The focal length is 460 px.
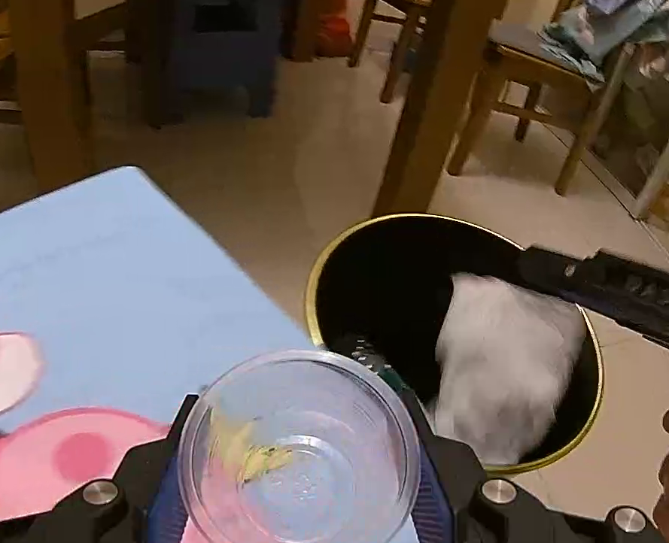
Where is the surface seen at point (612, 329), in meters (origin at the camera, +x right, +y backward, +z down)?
(0.707, -1.013, 0.139)

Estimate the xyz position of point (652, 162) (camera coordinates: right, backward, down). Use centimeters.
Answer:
(121.9, -142.0, -42.3)

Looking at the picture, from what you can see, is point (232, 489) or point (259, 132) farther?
point (259, 132)

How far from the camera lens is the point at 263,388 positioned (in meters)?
0.11

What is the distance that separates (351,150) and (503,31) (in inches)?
24.48

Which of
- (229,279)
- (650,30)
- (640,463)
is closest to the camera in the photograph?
(229,279)

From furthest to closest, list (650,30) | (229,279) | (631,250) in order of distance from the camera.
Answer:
(631,250)
(650,30)
(229,279)

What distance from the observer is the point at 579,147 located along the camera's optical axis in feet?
4.36

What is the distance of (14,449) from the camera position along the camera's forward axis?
160mm

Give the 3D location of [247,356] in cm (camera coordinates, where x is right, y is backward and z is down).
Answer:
(-4.3, -22.8, 4.3)

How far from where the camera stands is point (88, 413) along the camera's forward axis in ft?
0.60

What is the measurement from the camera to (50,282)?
0.23 m

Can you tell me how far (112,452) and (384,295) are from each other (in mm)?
303

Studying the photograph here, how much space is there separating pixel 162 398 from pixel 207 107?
4.673 ft

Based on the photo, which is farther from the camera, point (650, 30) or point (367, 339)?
point (650, 30)

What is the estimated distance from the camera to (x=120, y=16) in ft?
3.03

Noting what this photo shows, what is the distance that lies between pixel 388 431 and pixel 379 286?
32.2cm

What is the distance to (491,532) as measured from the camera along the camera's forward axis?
0.225 feet

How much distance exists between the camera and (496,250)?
1.339ft

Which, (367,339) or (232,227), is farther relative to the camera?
(232,227)

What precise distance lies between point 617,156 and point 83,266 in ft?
6.33

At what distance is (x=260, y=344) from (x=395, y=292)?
0.23m

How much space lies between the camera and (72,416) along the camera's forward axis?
0.594 ft
